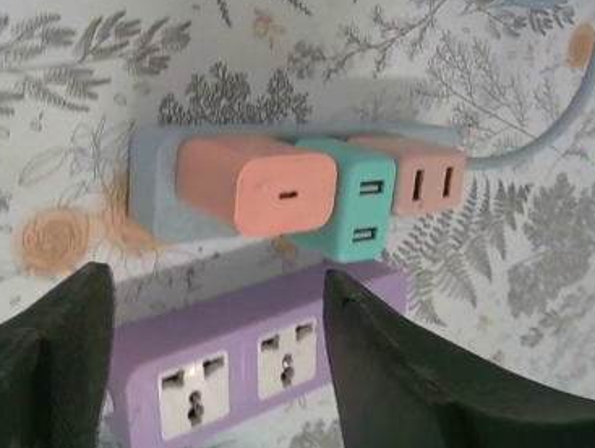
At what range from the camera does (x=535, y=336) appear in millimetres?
508

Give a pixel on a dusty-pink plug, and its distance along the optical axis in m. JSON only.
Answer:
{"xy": [422, 177], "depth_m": 0.255}

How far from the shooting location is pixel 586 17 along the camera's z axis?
429 millimetres

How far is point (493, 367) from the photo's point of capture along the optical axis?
91 mm

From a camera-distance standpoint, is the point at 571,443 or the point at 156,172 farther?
the point at 156,172

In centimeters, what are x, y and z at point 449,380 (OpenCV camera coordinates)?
(1.9, 2.0, 8.4)

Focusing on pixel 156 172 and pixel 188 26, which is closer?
pixel 156 172

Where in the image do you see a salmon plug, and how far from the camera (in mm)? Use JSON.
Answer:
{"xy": [256, 187], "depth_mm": 209}

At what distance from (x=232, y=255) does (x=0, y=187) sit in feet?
0.375

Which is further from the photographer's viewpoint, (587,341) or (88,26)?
(587,341)

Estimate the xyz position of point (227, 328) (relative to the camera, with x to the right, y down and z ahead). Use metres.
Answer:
(-0.030, 0.045, 0.273)

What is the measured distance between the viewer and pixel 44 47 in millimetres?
217

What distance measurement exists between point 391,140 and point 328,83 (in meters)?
0.049

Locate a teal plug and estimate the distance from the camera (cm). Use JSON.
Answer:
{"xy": [355, 208], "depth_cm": 23.5}

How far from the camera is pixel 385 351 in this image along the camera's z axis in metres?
0.096

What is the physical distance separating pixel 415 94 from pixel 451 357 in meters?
0.271

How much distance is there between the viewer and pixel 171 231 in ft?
0.799

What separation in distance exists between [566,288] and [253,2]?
363 mm

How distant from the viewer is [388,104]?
0.337 meters

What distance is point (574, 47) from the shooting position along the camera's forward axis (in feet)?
1.414
